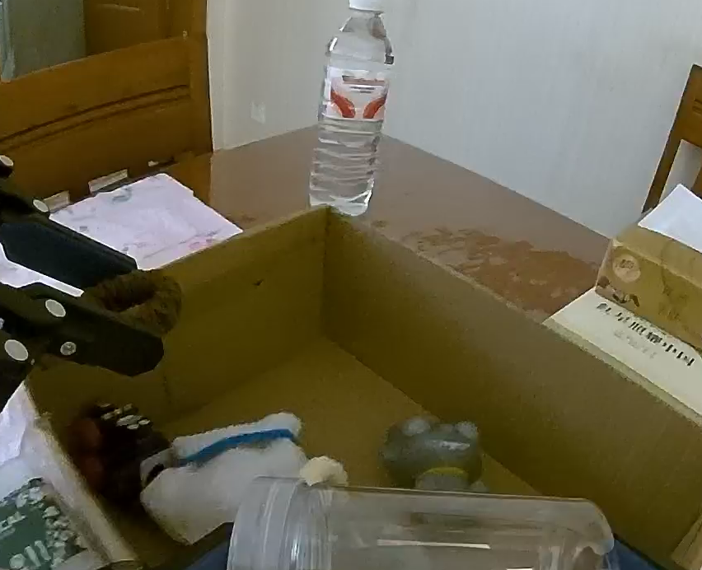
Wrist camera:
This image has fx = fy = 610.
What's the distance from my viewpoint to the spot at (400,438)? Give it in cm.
32.2 centimetres.
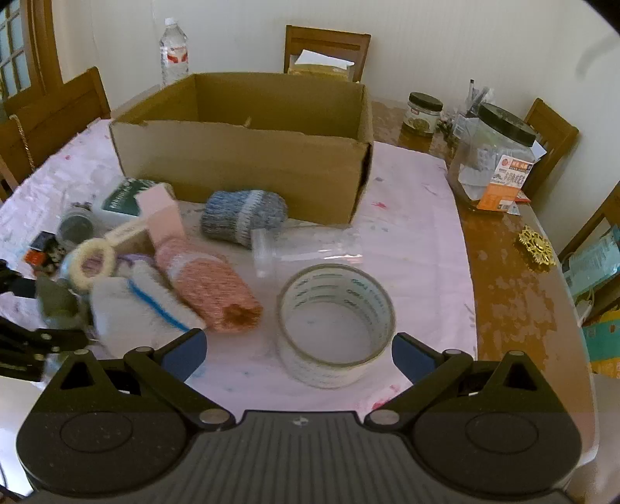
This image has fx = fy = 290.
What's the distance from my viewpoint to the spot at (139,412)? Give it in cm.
5.1 centimetres.
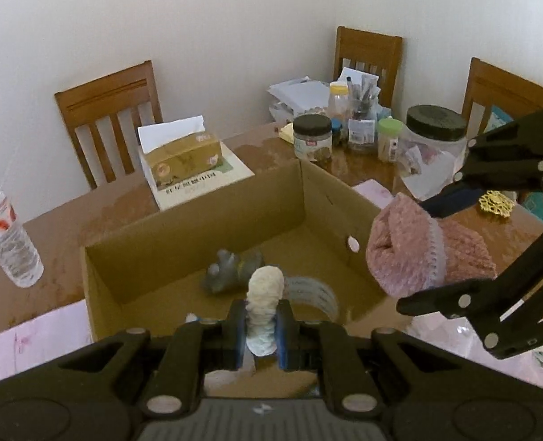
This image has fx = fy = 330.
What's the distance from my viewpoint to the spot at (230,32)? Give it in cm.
118.9 centimetres.
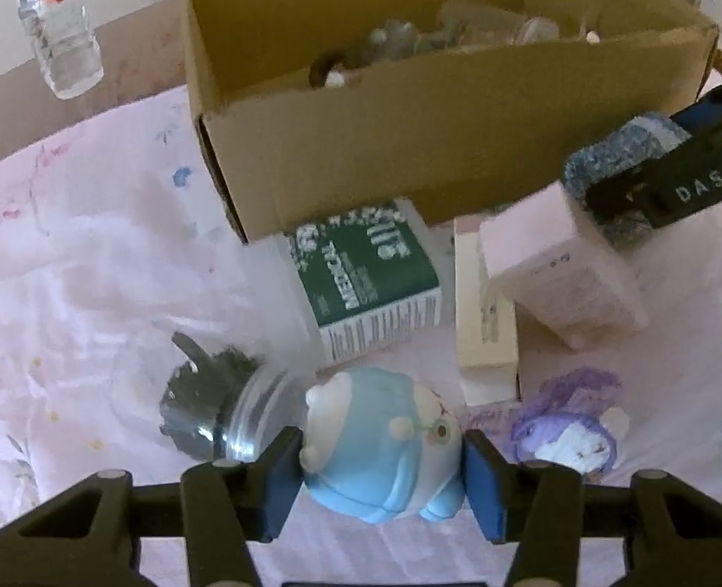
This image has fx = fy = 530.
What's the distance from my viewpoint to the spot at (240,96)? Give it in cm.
39.0 centimetres.
